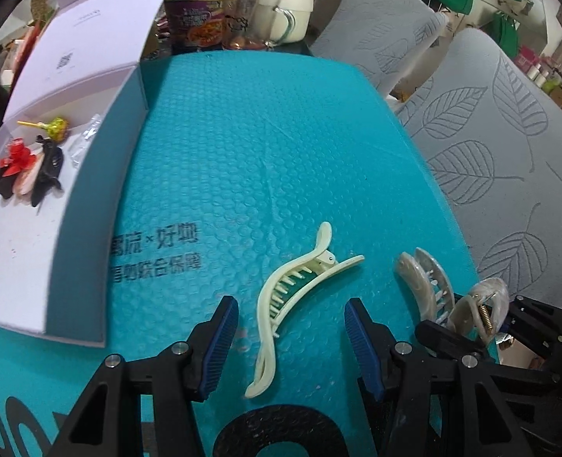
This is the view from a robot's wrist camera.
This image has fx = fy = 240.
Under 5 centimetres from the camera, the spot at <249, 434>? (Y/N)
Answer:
N
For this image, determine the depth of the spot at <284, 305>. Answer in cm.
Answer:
It's about 13.4 centimetres away.
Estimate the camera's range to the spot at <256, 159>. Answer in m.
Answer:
The spot at <256, 159> sits about 0.183 metres away.
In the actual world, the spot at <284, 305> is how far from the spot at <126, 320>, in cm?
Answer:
Best guess: 9.9 centimetres.
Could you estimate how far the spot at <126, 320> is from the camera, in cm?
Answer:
Roughly 11.6 centimetres from the viewpoint.
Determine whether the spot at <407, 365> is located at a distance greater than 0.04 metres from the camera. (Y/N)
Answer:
Y
